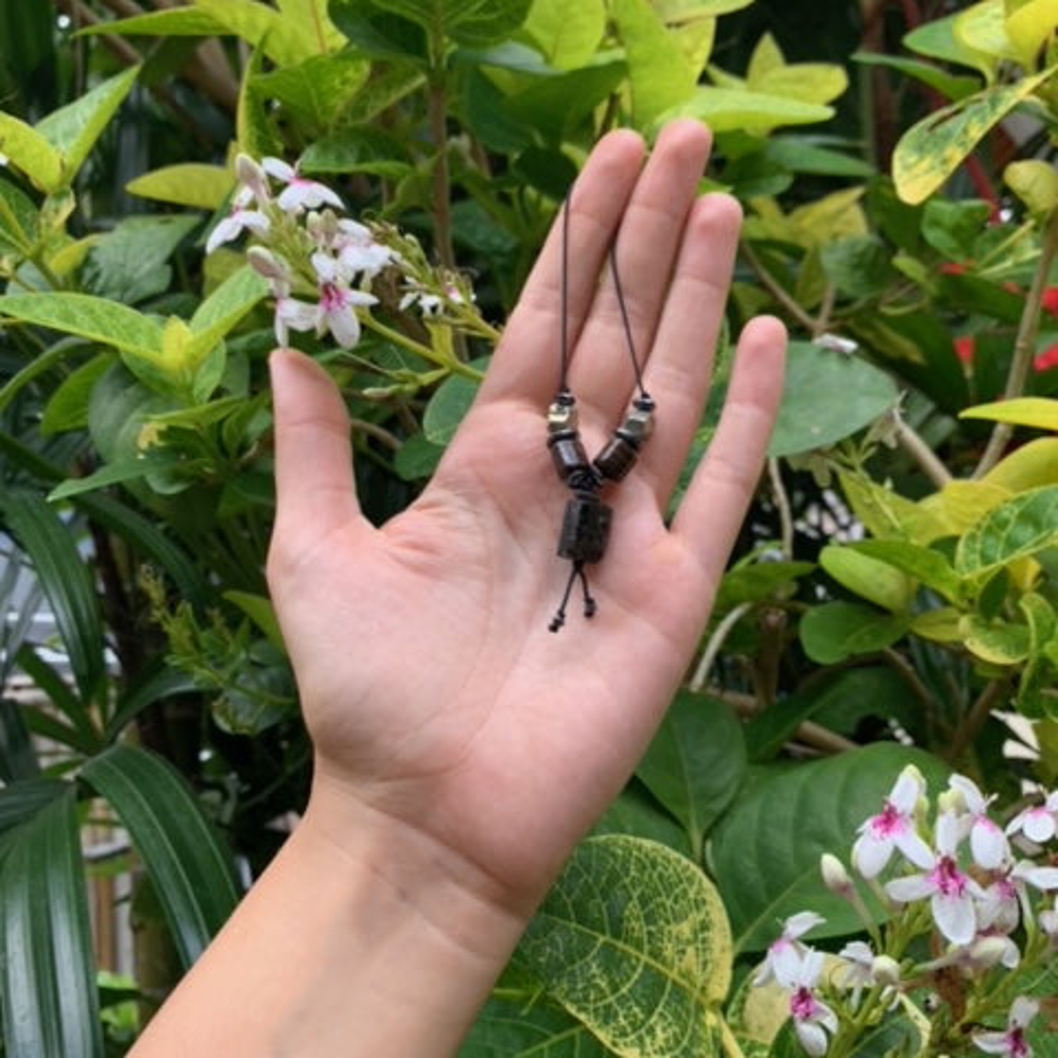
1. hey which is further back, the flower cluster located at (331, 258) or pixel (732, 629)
Of the flower cluster located at (331, 258) and pixel (732, 629), the one with the larger depth is pixel (732, 629).
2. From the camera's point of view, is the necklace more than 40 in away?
no
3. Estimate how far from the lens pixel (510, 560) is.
Pixel (510, 560) lies at roughly 25.2 in from the camera.
